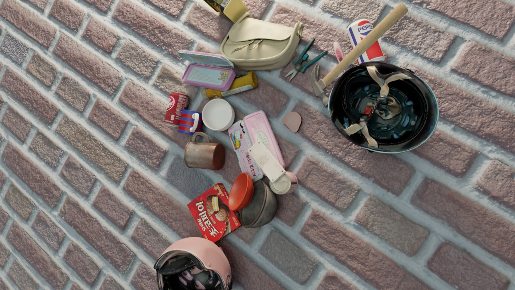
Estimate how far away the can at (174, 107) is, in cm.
125.1
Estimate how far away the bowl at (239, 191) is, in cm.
112.5
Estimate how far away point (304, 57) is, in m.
1.111
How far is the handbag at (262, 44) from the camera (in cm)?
112.9
